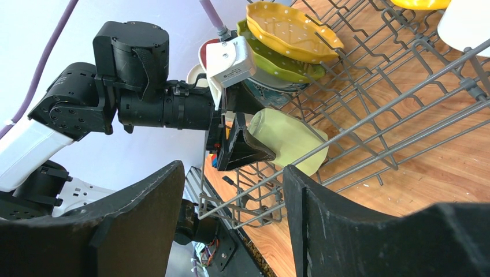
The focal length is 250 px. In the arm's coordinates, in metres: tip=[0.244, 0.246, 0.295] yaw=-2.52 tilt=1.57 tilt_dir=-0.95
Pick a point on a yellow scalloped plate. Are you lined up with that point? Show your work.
Yellow scalloped plate: at (281, 27)
Spot straight below the gripper: (416, 251)
Gap right in the image ≈ -0.023 m
Gap up in the image ≈ 0.368 m
Image right, in the arm's axes = (cos(yaw), sin(yaw)) = (cos(-2.52), sin(-2.52)) = (-0.813, -0.582)
Image up, in the arm's axes = (-sin(yaw), cos(yaw)) = (0.582, -0.813)
Move = gap right × image right + gap up × image up = -0.023 × (-0.813, -0.582) + 0.368 × (0.582, -0.813) = (0.233, -0.286) m
Goal = tip + move = (0.244, 0.246) + (0.233, -0.286) = (0.477, -0.040) m
Distance to move = √(0.233² + (-0.286)²) = 0.369 m
Lined up (within 0.02 m)? 0.369 ≥ 0.02, so no
